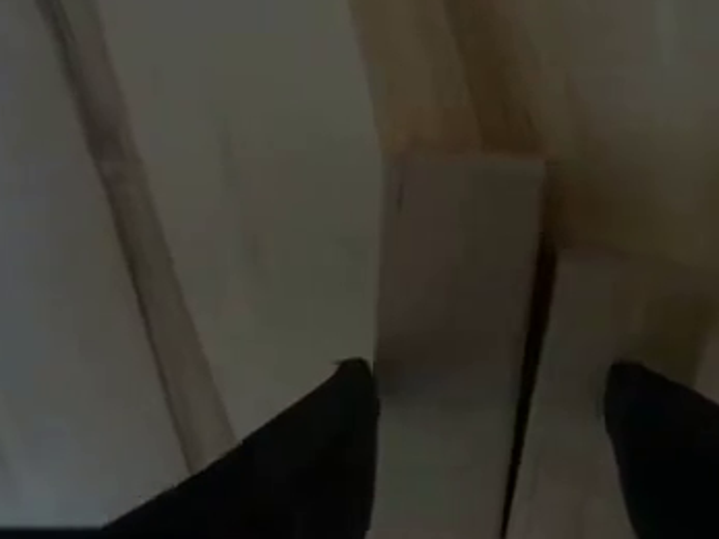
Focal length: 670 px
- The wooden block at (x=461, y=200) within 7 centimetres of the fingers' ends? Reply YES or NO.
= YES
